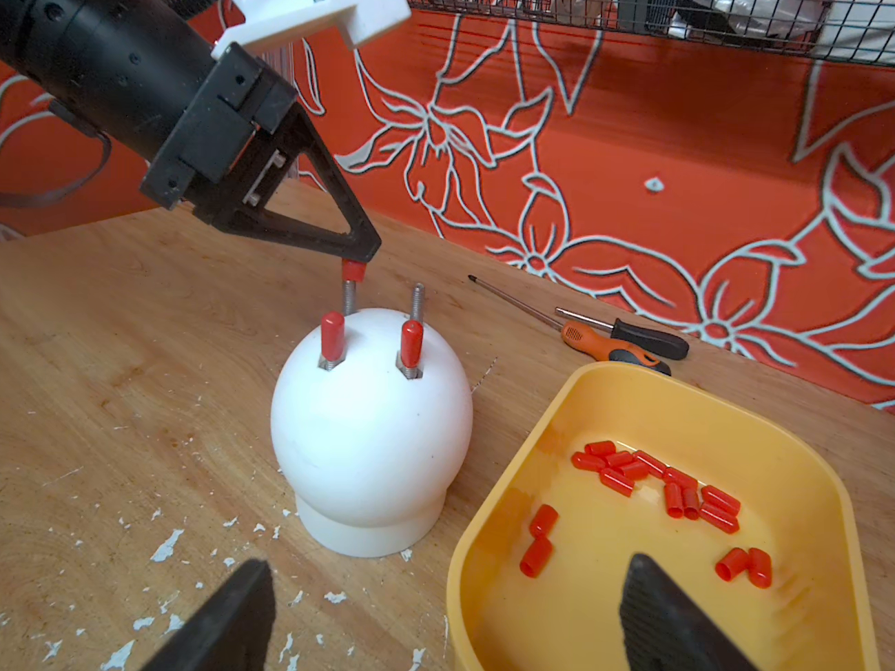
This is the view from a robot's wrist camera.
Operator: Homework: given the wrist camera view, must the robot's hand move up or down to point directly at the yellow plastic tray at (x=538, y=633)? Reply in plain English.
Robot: Move the hand down.
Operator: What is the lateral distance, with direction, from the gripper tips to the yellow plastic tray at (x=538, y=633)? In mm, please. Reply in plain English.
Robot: Roughly 47 millimetres to the right.
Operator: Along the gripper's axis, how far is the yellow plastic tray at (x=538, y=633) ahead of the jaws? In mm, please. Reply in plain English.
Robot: Still 89 millimetres.
